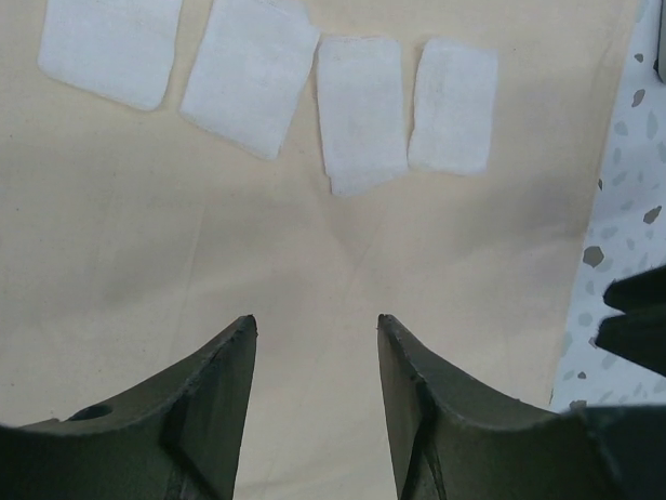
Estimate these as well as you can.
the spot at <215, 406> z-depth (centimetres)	9.5
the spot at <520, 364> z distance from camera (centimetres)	29.6
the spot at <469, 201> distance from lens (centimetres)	25.1
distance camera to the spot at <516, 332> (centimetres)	28.8
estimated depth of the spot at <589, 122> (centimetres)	26.7
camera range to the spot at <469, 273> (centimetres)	26.3
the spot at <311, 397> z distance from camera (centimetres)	24.7
